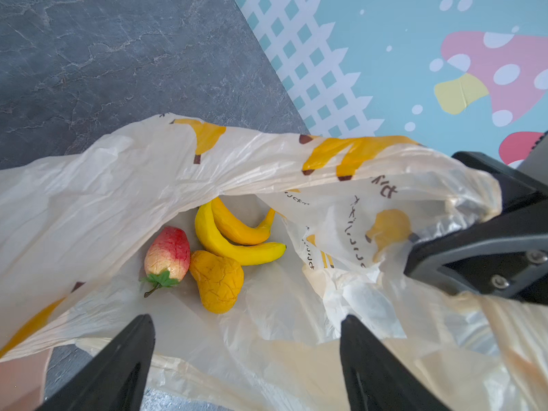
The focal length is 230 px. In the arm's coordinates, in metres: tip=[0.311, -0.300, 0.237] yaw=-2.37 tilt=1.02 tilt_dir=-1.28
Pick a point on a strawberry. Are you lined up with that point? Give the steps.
Strawberry: at (168, 253)
Where the gripper would land if lowered vertically: (124, 314)
Gap right in the picture ≈ 0.029 m
Gap up in the picture ≈ 0.060 m
Picture right, in the arm's axes = (cos(yaw), sin(yaw)) = (cos(-2.37), sin(-2.37)) = (-0.717, -0.697)
Picture up, in the arm's axes = (-sin(yaw), cos(yaw)) = (0.697, -0.717)
Move = gap right × picture right + gap up × picture up = 0.029 × (-0.717, -0.697) + 0.060 × (0.697, -0.717) = (0.021, -0.063) m
Goal = tip + move = (0.311, -0.300) + (0.021, -0.063) = (0.332, -0.363) m
Length of the move = √(0.021² + (-0.063)²) = 0.066 m
Lined up (within 0.02 m)? 0.066 ≥ 0.02, so no
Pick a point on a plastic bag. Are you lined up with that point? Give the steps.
Plastic bag: at (170, 167)
Where the gripper would land if lowered vertically: (124, 314)
Gap right in the picture ≈ -0.025 m, after correcting for the viewing angle (in raw pixels, the point is right of the landing spot)
Gap up in the picture ≈ 0.082 m
Picture right, in the arm's axes = (cos(yaw), sin(yaw)) = (cos(-2.37), sin(-2.37)) = (-0.717, -0.697)
Picture up, in the arm's axes = (-sin(yaw), cos(yaw)) = (0.697, -0.717)
Move = gap right × picture right + gap up × picture up = -0.025 × (-0.717, -0.697) + 0.082 × (0.697, -0.717) = (0.075, -0.041) m
Goal = tip + move = (0.311, -0.300) + (0.075, -0.041) = (0.386, -0.341) m
Length of the move = √(0.075² + (-0.041)²) = 0.085 m
Lined up (within 0.02 m)? 0.085 ≥ 0.02, so no
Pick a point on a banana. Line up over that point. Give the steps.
Banana: at (264, 253)
Where the gripper would land if lowered vertically: (124, 314)
Gap right in the picture ≈ 0.191 m
Gap up in the picture ≈ 0.078 m
Picture right, in the arm's axes = (cos(yaw), sin(yaw)) = (cos(-2.37), sin(-2.37)) = (-0.717, -0.697)
Picture up, in the arm's axes = (-sin(yaw), cos(yaw)) = (0.697, -0.717)
Move = gap right × picture right + gap up × picture up = 0.191 × (-0.717, -0.697) + 0.078 × (0.697, -0.717) = (-0.083, -0.189) m
Goal = tip + move = (0.311, -0.300) + (-0.083, -0.189) = (0.228, -0.489) m
Length of the move = √((-0.083)² + (-0.189)²) = 0.206 m
Lined up to begin with (within 0.02 m)? 0.206 ≥ 0.02, so no
